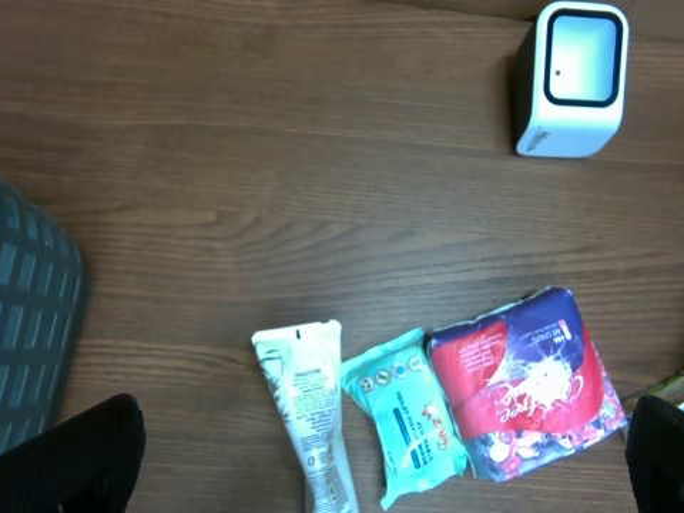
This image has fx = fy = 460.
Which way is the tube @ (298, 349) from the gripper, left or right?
Easy: left.

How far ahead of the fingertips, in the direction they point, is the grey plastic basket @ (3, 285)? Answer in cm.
Roughly 17.4 centimeters ahead of the tips.

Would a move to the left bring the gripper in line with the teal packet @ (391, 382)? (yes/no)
no

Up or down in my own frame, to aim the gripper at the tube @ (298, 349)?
To aim directly at the tube @ (298, 349), the end effector must shift, in its own frame, down.

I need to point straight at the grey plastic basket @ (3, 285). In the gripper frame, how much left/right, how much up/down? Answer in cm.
Move the gripper 23.0 centimeters to the left and 6.7 centimeters down.

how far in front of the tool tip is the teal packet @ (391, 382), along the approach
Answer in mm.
229 millimeters more.

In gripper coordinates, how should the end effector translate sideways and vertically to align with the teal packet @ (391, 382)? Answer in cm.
In the gripper's own frame, pointing the fingers straight at the teal packet @ (391, 382) calls for a shift of 1.1 centimeters to the right and 19.0 centimeters down.

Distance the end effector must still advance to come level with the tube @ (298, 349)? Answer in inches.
Approx. 9.2 inches.

